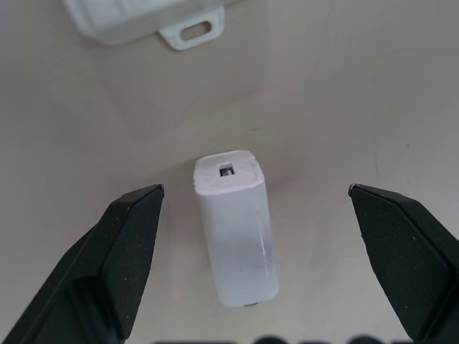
Q: Measure the small white rectangular plastic charger for me, longest side. [m]
A: Approx. 0.056 metres
Q: Estimate how far from the lens the small white rectangular plastic charger is. [m]
A: Approx. 0.091 metres
Q: How wide does the hand have to open to take the small white rectangular plastic charger, in m?
A: Approx. 0.022 metres
